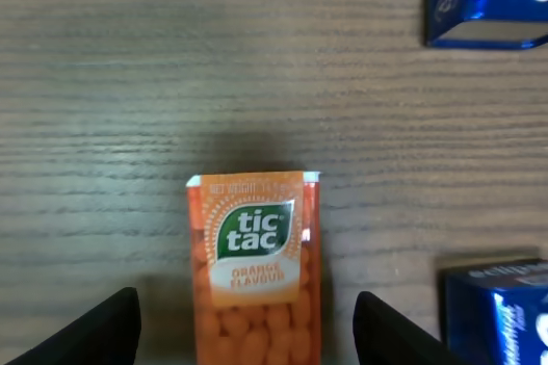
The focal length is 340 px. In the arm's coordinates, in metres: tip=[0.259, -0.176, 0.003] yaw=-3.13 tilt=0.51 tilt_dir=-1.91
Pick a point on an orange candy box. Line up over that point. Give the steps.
Orange candy box: at (253, 276)
Where the gripper would land: (241, 312)
Offset right in the image ≈ 0.000 m
Offset up in the image ≈ 0.016 m
Image right, in the arm's axes = (cos(yaw), sin(yaw)) = (cos(-3.13), sin(-3.13)) = (-1.000, -0.012)
Image up, in the arm's axes = (-sin(yaw), cos(yaw)) = (0.012, -1.000)
Move = offset right × image right + offset up × image up = 0.000 × (-1.000, -0.012) + 0.016 × (0.012, -1.000) = (0.000, -0.016) m
Target = tip + move = (0.259, -0.176) + (0.000, -0.016) = (0.259, -0.192) m
Distance to move = √(0.000² + (-0.016)²) = 0.016 m
Already lined up (within 0.02 m)? 0.016 < 0.02, so yes
